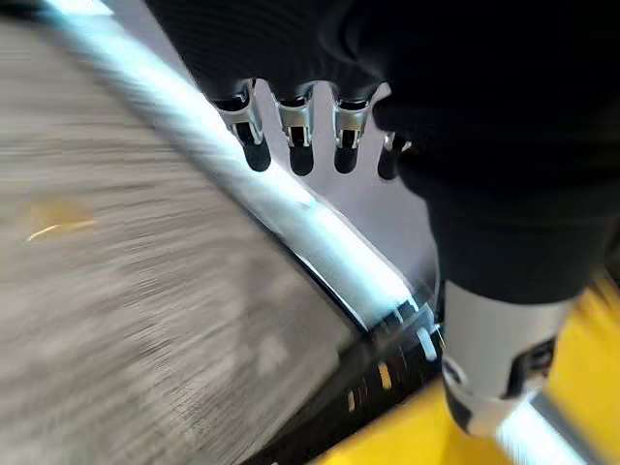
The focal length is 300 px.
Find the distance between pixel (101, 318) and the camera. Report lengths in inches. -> 22.0 inches
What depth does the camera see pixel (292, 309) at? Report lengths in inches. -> 33.3 inches
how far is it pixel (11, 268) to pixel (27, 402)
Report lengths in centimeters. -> 24.4 centimeters
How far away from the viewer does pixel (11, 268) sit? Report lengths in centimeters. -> 52.6 centimeters
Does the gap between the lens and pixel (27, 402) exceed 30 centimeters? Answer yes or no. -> yes
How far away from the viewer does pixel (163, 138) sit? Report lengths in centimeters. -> 103.5 centimeters
